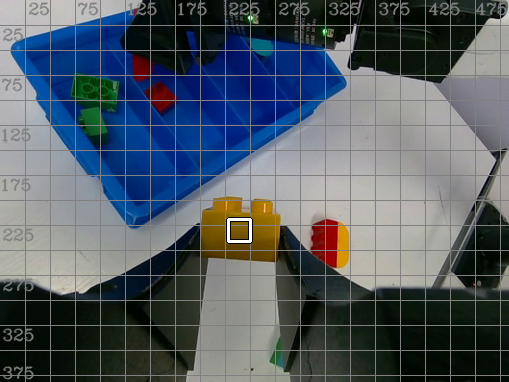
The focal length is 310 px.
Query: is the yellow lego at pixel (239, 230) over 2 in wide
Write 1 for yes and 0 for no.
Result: 0
